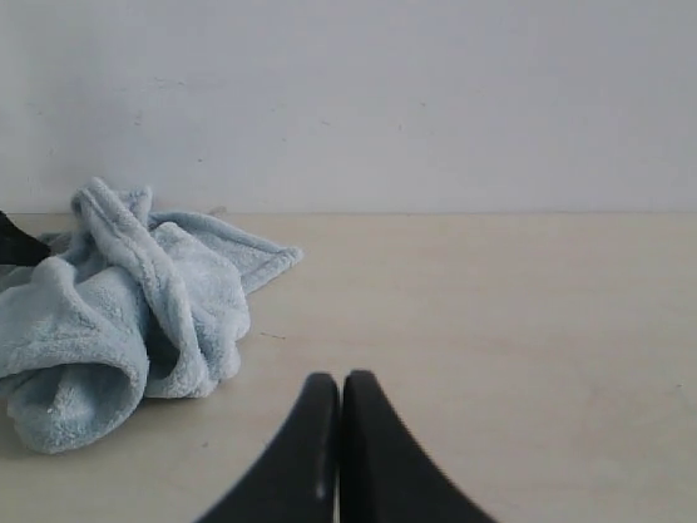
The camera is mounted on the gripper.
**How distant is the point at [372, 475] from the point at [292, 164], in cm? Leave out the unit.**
60.8

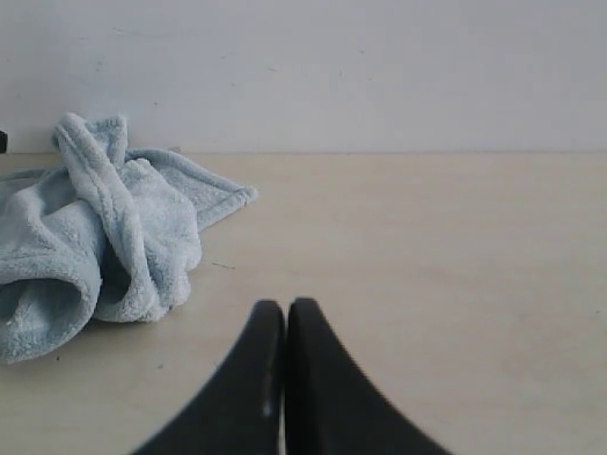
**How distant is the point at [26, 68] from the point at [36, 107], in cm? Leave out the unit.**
4.8

